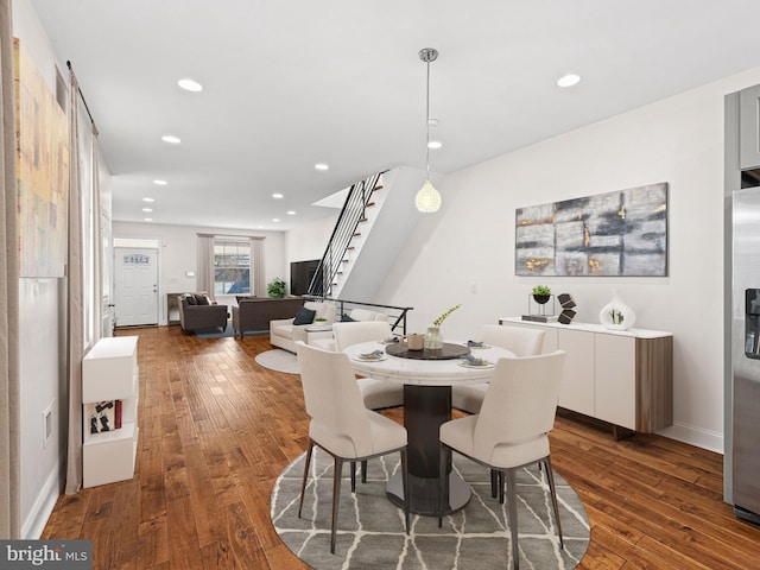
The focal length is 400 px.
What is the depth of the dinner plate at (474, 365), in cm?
201.3
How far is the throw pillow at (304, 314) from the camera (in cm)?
656.2
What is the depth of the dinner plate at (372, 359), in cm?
213.9
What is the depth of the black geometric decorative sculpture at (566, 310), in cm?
363.1
